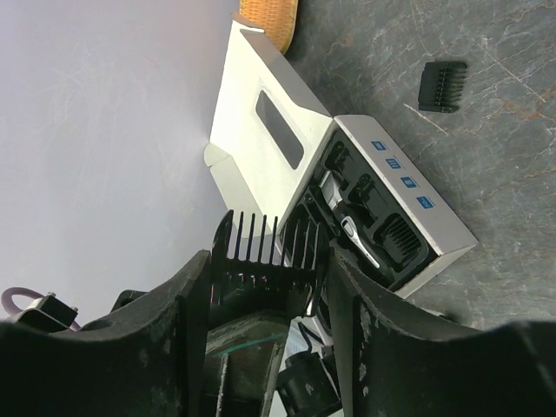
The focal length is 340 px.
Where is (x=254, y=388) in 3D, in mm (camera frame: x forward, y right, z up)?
(166, -11, -88)

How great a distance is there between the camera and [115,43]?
0.610 metres

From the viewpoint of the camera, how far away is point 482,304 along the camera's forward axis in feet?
1.156

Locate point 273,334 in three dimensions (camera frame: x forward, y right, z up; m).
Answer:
(0.145, -0.001, -0.053)

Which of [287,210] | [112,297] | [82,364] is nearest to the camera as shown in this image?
[82,364]

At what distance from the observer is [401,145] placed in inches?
16.19

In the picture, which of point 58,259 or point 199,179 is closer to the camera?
point 58,259

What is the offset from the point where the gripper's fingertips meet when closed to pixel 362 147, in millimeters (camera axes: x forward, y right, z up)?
(239, 100, 92)

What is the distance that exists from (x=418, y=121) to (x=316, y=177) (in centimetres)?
16.4

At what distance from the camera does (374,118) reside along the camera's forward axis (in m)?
0.441

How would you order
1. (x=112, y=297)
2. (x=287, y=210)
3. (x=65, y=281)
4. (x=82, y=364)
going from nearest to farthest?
(x=82, y=364)
(x=287, y=210)
(x=65, y=281)
(x=112, y=297)

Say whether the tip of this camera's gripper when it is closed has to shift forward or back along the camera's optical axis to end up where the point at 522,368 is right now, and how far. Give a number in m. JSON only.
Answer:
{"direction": "back", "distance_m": 0.118}

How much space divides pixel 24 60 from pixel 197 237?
1.385ft

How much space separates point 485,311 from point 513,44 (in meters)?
0.256

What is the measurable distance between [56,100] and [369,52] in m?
0.515

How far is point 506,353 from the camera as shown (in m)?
0.033

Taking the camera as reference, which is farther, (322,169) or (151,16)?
(151,16)

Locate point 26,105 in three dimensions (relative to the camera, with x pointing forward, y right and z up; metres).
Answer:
(0.554, -0.412, 0.171)

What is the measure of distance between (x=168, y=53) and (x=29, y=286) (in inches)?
19.28

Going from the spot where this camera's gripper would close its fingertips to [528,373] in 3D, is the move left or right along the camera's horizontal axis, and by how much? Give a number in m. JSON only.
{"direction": "right", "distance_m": 0.025}

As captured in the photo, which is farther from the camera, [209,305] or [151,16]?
[151,16]

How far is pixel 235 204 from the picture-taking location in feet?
2.082

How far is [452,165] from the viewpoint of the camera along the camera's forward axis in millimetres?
358

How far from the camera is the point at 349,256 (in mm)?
447

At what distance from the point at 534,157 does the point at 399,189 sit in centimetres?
11.8

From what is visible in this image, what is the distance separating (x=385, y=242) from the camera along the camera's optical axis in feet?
1.301

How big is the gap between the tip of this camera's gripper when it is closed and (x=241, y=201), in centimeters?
49.7
